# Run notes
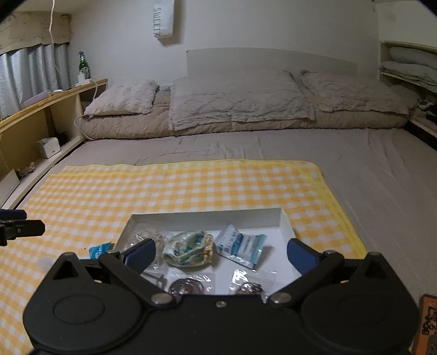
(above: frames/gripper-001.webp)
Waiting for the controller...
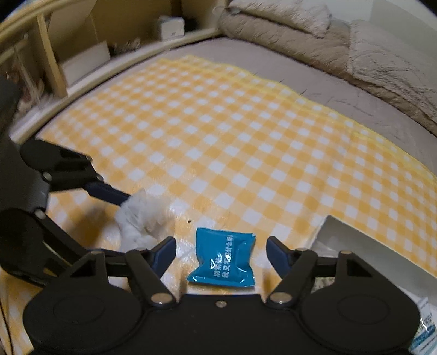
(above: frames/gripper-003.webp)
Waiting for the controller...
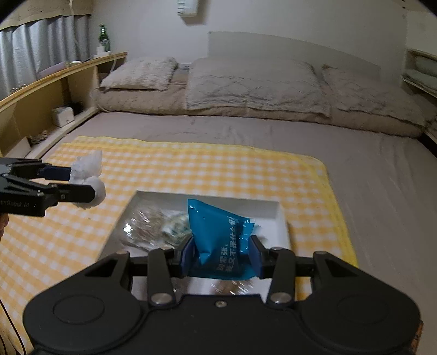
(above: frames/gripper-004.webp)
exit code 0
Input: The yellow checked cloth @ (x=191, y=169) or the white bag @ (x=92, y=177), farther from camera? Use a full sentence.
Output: Between the yellow checked cloth @ (x=191, y=169) and the white bag @ (x=92, y=177), the more distant from the lens is the yellow checked cloth.
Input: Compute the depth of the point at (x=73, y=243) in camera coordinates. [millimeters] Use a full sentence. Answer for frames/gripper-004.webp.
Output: The depth at the point at (x=73, y=243) is 352 mm.
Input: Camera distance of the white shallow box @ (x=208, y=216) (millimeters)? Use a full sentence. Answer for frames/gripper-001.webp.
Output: As far as I can tell, the white shallow box @ (x=208, y=216) is 402 mm from the camera.
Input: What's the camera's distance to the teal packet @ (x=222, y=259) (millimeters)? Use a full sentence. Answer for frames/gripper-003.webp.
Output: The camera is separated from the teal packet @ (x=222, y=259) by 190 mm.
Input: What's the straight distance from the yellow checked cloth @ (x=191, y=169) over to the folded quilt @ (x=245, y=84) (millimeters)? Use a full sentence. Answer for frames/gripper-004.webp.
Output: Between the yellow checked cloth @ (x=191, y=169) and the folded quilt @ (x=245, y=84), the distance is 566 mm.
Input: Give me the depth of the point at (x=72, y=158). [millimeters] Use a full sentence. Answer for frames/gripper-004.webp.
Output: The point at (x=72, y=158) is at a depth of 589 mm.
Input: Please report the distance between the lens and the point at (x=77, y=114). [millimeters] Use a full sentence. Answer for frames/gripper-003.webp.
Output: Relative to the camera, the point at (x=77, y=114) sits at a depth of 332 mm.
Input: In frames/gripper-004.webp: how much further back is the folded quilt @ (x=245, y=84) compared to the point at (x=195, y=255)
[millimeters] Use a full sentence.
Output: From the viewpoint, the folded quilt @ (x=245, y=84) is farther than the point at (x=195, y=255) by approximately 742 mm.
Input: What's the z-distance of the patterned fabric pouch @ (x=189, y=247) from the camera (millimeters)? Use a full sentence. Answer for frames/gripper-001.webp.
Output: The patterned fabric pouch @ (x=189, y=247) is at a depth of 340 mm.
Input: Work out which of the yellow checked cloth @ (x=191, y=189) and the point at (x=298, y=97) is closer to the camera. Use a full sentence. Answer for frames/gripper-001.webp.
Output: Of the point at (x=298, y=97) and the yellow checked cloth @ (x=191, y=189), the one nearer the lens is the yellow checked cloth @ (x=191, y=189).
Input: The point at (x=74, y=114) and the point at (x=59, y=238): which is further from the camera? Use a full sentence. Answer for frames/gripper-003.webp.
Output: For the point at (x=74, y=114) versus the point at (x=59, y=238), the deeper object is the point at (x=74, y=114).
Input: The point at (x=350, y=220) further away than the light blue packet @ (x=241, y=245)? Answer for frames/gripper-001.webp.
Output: Yes.
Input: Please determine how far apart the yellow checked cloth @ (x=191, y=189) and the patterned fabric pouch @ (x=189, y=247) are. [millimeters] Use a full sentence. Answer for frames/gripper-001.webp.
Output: As the crow flies, the yellow checked cloth @ (x=191, y=189) to the patterned fabric pouch @ (x=189, y=247) is 236 mm.
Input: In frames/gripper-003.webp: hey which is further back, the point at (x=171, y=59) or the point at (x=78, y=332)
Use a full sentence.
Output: Given the point at (x=171, y=59) and the point at (x=78, y=332), the farther one from the lens is the point at (x=171, y=59).
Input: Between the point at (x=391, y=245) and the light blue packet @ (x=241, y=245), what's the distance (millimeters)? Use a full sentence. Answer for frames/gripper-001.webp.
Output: distance from the point at (x=391, y=245) to the light blue packet @ (x=241, y=245) is roughly 343 mm
